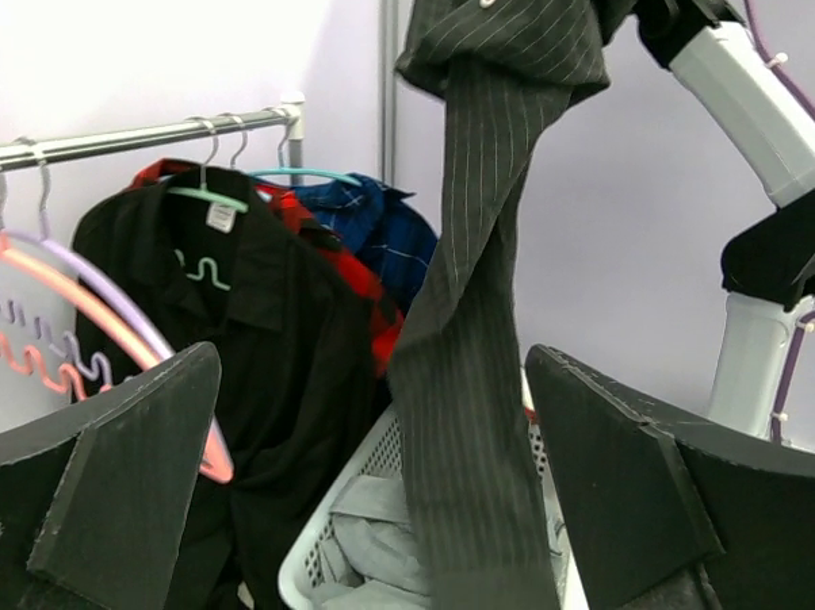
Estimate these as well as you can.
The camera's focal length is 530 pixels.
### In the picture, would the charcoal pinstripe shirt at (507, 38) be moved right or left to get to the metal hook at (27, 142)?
Left.

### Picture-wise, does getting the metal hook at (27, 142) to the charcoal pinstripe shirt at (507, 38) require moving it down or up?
Up.

